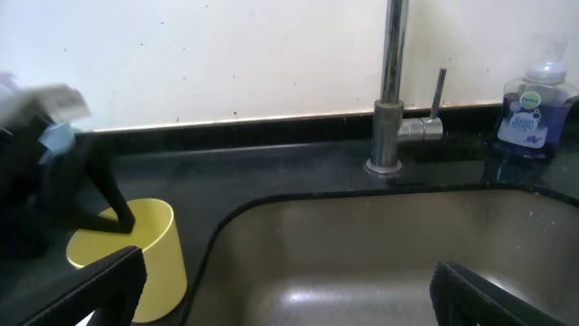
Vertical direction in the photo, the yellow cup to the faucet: up.
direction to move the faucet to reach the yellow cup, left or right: left
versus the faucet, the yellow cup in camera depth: closer
